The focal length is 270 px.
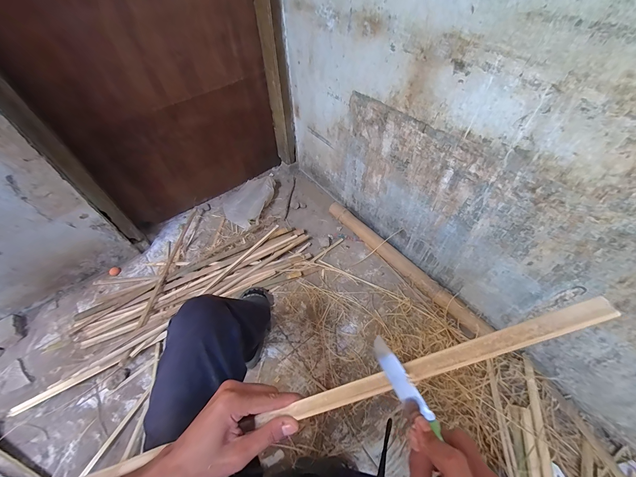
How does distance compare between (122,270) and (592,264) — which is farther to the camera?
(122,270)

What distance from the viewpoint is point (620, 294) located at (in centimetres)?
61.1

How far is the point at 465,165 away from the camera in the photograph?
75.2 centimetres

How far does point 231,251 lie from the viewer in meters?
1.25

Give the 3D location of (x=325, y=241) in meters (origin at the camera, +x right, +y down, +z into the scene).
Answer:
(0.037, 0.016, 1.272)

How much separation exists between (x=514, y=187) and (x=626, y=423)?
773 millimetres

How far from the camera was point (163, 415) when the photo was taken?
0.46 m

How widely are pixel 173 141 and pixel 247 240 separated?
55.3cm

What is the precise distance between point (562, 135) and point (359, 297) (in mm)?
784

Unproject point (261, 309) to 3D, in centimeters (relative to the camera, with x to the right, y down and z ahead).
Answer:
(-17.9, 22.6, 86.2)

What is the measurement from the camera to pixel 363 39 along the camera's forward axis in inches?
32.03

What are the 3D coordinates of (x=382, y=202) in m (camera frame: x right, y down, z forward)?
(0.275, -0.155, 1.150)

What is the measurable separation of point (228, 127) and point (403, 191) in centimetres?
91.8

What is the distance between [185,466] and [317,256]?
96.5cm

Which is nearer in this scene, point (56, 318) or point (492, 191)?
point (492, 191)

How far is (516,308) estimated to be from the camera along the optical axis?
2.839ft

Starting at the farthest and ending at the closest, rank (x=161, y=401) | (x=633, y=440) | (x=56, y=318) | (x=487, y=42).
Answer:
1. (x=56, y=318)
2. (x=633, y=440)
3. (x=487, y=42)
4. (x=161, y=401)

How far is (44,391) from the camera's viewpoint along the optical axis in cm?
95.4

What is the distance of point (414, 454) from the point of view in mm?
254

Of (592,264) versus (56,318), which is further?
(56,318)

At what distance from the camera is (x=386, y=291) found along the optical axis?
1.10 meters

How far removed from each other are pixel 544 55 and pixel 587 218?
35.1cm

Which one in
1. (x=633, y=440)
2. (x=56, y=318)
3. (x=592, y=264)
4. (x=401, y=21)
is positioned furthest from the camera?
(x=56, y=318)
